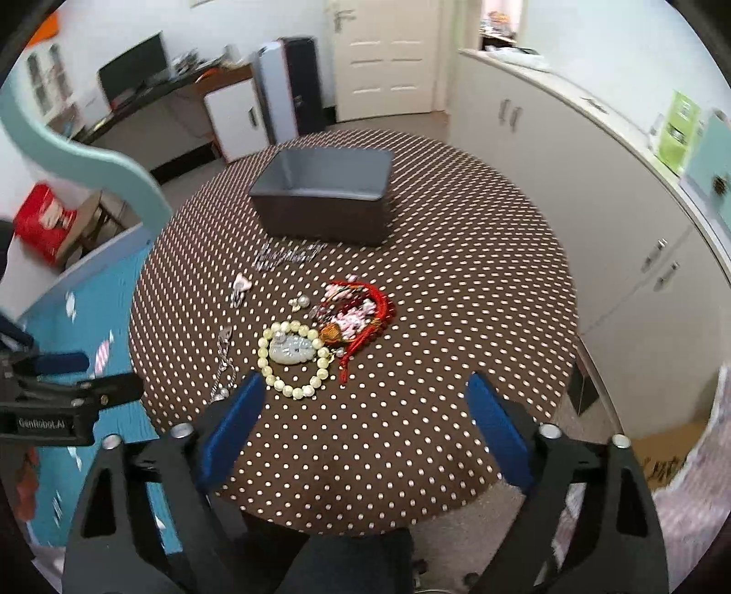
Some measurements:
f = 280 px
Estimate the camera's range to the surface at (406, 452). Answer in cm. 21
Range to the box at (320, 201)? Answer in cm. 28
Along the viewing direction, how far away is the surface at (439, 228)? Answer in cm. 34
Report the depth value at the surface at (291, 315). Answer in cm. 29
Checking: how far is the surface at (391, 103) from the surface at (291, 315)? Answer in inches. 92
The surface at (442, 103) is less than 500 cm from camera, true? yes
